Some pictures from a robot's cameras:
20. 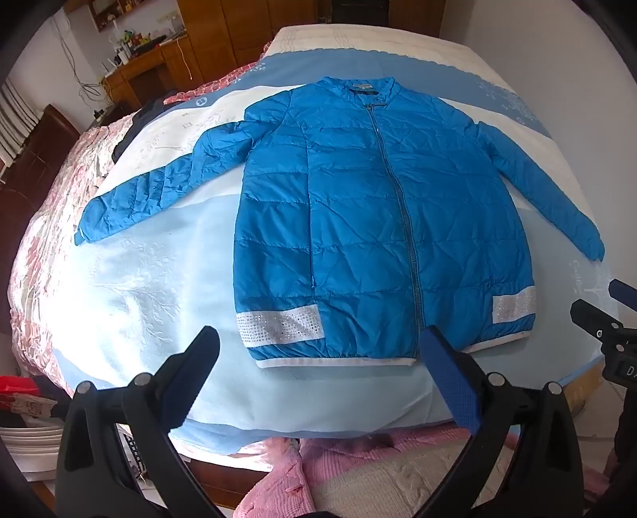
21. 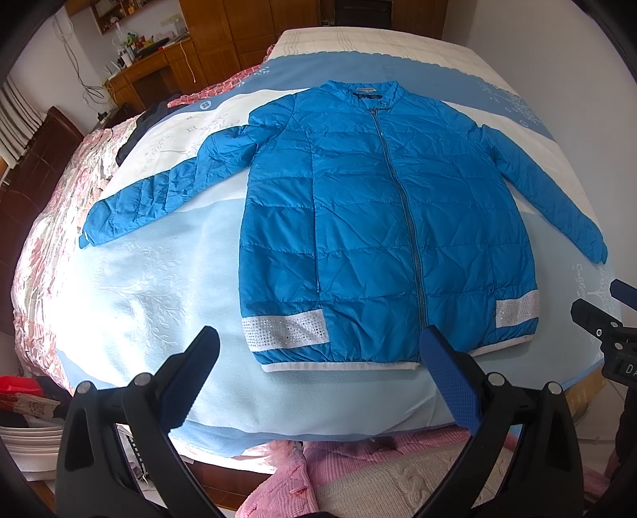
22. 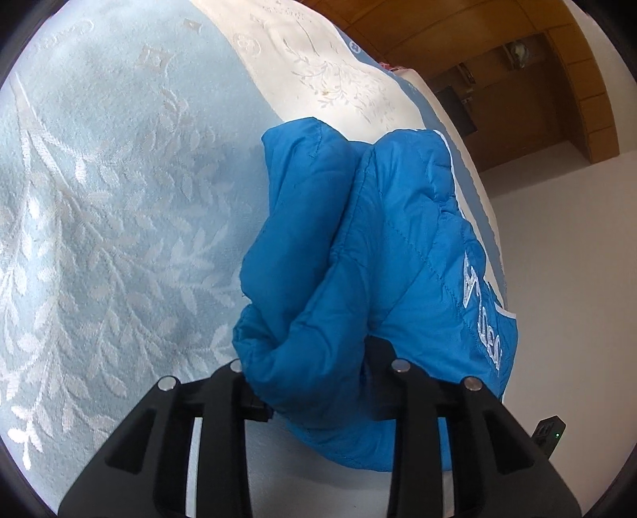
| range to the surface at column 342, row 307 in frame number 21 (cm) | 26.7 |
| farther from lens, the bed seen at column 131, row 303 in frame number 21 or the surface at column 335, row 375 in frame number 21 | bed seen at column 131, row 303 in frame number 21 |
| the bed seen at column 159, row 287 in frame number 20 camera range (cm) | 30.8 |
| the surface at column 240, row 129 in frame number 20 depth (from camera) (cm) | 36.2 |
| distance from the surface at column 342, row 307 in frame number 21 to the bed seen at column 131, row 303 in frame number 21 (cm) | 33.0 |
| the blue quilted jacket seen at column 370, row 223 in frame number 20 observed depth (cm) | 29.4 |
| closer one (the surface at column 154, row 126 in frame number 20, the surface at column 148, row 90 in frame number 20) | surface at column 154, row 126 in frame number 20 |
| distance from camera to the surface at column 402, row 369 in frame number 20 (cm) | 25.1 |
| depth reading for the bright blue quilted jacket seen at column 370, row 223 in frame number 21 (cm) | 29.8 |
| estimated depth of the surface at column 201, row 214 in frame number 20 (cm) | 34.9 |
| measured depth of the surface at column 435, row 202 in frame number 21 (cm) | 30.7 |
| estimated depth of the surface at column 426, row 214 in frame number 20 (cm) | 29.5 |
